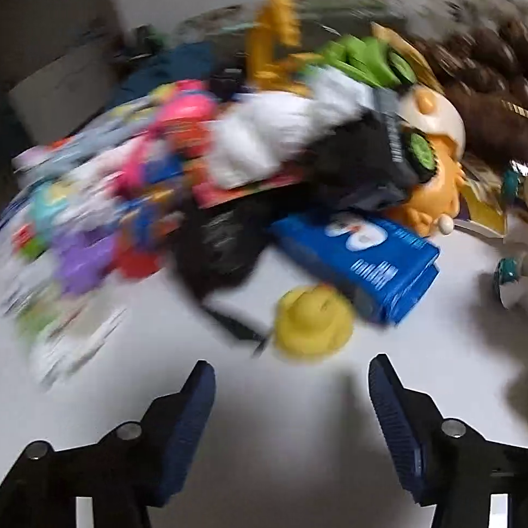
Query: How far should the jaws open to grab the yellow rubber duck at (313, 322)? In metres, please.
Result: roughly 0.037 m
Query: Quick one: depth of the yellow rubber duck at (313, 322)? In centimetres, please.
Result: roughly 14.4 cm
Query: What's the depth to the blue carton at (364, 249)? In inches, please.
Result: roughly 6.0 in
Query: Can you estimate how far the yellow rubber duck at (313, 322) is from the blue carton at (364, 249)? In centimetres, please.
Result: roughly 4.2 cm
